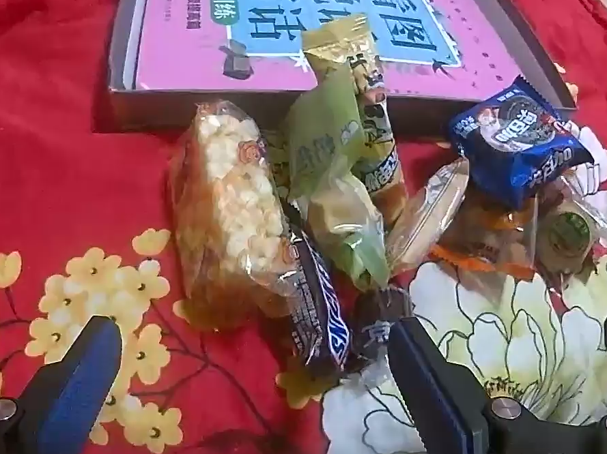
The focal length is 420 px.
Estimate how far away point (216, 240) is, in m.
0.153
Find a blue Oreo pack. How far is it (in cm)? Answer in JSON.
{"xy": [515, 142], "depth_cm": 18.0}
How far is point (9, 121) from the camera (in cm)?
20.2
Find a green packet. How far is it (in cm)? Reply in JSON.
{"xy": [326, 136], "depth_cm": 17.8}
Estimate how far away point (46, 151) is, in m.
0.197
